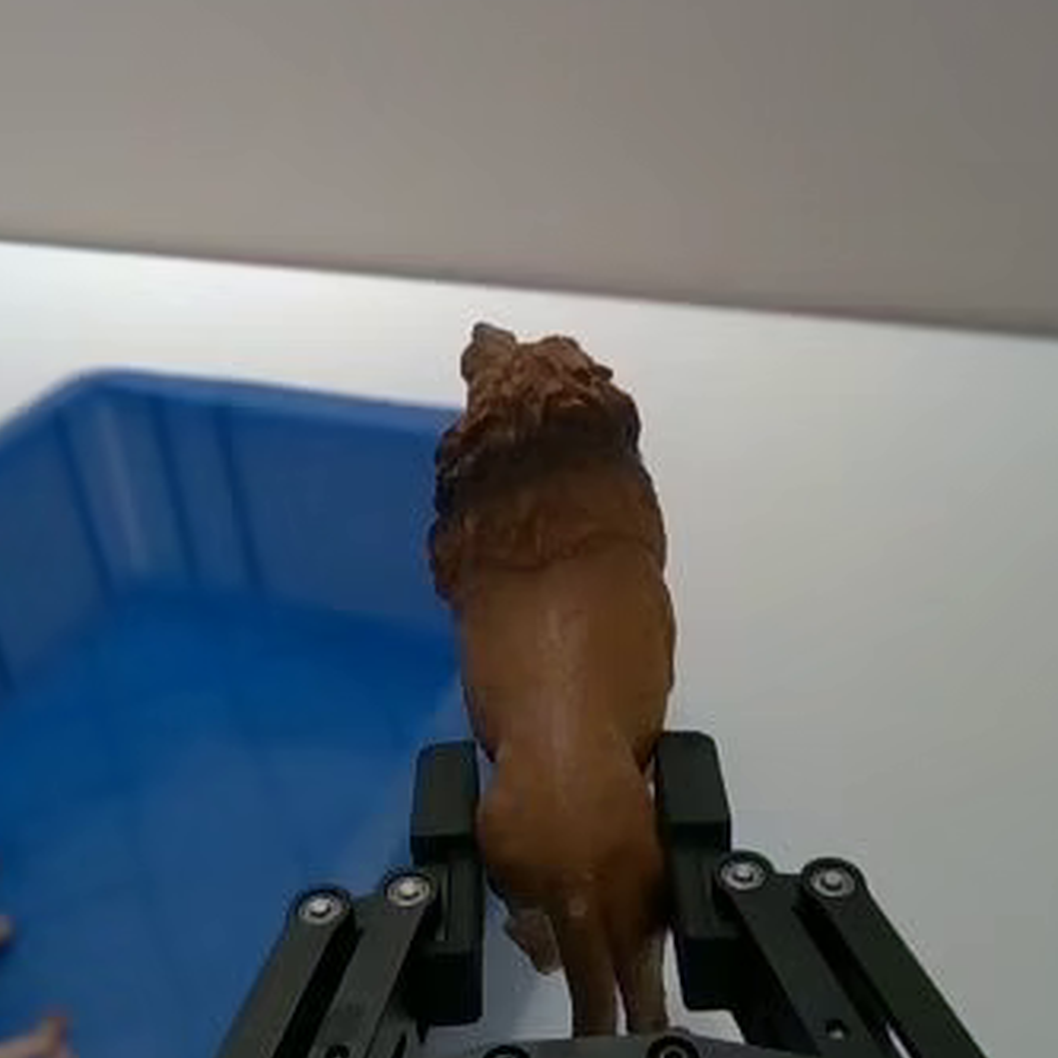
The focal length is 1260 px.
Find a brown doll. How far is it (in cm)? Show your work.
Pixel: (548, 538)
Opposite edges: (464, 688), (672, 666)
Size in pixels = sqrt((672 - 464)^2 + (688 - 666)^2) = 209 px
Real size ≈ 2.7 cm
Distance from the camera = focal length * real size / size in pixels = 1260 * 2.7 / 209 = 16.3 cm
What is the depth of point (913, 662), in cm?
35.5
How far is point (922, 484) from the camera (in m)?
0.434
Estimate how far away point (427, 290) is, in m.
0.602
